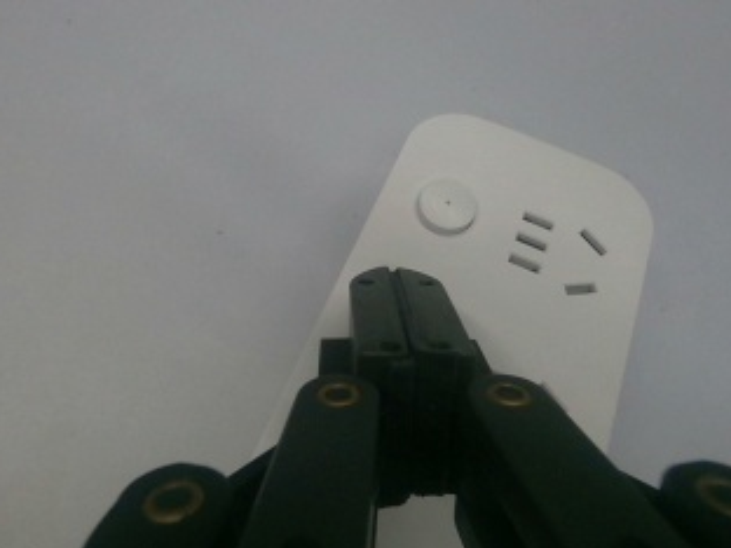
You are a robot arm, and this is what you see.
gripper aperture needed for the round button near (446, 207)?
1.5 cm.

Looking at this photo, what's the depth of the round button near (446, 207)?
12.4 cm.

